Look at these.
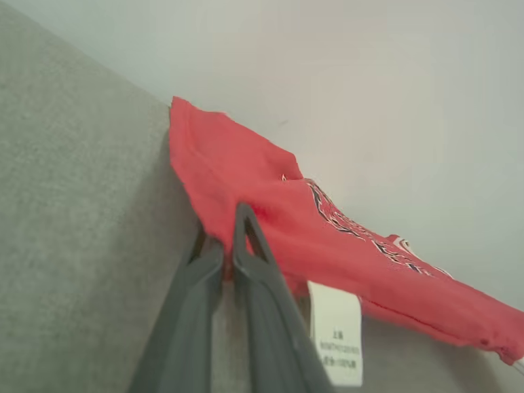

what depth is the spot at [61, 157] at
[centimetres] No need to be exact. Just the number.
13

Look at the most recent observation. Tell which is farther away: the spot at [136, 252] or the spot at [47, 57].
spot at [47, 57]

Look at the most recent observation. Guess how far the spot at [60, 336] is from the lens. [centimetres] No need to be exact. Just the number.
9

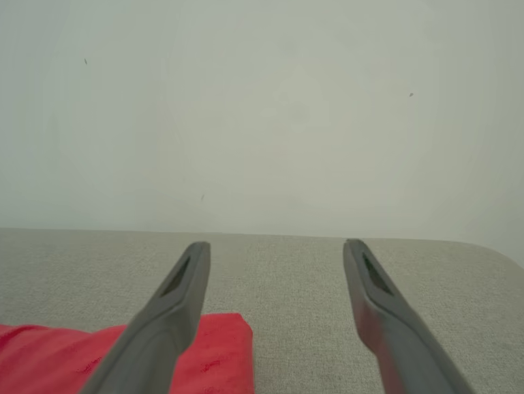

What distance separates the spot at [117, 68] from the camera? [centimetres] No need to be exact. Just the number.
61

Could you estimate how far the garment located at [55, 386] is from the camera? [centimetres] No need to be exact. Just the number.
22

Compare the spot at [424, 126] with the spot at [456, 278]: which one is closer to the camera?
spot at [456, 278]

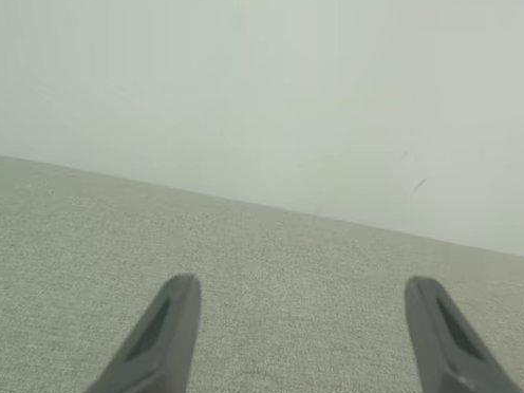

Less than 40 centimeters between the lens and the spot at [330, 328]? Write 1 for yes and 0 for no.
1

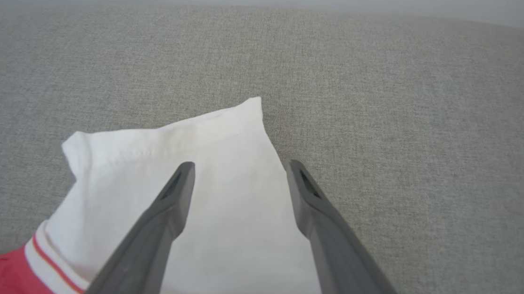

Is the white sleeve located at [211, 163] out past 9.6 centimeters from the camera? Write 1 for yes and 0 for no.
1

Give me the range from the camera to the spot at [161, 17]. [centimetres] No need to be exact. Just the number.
19

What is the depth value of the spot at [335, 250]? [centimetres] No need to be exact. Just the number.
7

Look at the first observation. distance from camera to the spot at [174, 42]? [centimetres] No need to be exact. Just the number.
34

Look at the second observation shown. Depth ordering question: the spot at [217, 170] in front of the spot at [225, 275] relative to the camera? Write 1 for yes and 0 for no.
0

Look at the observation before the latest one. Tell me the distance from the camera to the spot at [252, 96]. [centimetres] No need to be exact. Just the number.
62

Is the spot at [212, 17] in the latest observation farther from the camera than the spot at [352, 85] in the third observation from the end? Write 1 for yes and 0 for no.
0

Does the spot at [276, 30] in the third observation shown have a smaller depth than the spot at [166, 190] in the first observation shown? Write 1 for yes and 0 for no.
0

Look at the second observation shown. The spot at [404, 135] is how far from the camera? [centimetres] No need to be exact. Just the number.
61

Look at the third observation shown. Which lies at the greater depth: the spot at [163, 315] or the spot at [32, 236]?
spot at [32, 236]

